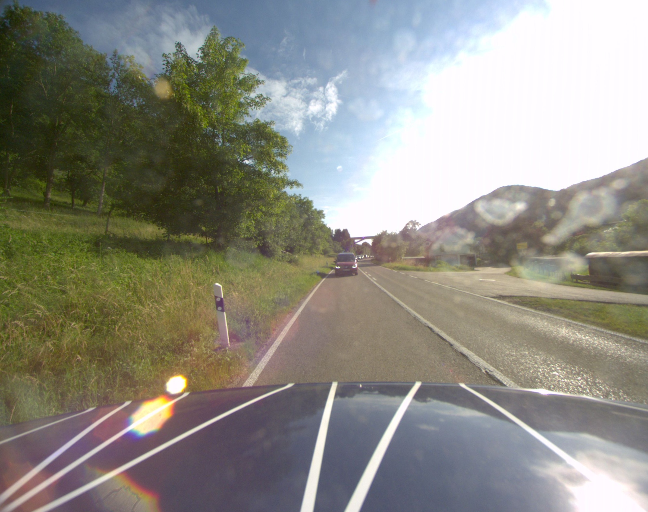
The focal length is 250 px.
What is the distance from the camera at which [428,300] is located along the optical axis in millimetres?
8249

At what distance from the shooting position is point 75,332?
436cm

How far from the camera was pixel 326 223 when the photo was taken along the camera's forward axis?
47269mm

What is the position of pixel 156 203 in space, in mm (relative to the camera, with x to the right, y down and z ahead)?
(-8239, -2618, 12727)

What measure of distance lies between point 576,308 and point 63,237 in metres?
15.0

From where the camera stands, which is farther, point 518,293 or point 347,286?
point 347,286

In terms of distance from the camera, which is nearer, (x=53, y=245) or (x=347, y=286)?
(x=53, y=245)

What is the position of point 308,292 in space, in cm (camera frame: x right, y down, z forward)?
(-69, 166, 1128)

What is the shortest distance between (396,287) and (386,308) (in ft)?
15.5

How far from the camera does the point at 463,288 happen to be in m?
10.7

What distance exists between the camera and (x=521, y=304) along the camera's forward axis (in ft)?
24.4

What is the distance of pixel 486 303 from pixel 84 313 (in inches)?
384

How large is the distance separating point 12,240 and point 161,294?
3599mm

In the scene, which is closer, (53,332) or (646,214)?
(53,332)

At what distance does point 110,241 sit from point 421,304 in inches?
439

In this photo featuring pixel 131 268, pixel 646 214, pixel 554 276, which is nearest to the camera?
pixel 131 268

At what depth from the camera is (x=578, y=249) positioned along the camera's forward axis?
1758 inches

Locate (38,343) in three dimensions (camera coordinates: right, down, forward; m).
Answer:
(-4.05, 1.25, 3.71)

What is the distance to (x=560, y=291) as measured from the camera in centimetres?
1061

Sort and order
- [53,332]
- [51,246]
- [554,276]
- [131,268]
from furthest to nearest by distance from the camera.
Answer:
1. [554,276]
2. [131,268]
3. [51,246]
4. [53,332]

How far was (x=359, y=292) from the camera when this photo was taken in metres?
10.9

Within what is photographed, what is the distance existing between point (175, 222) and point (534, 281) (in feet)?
68.1

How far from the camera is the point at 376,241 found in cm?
7220
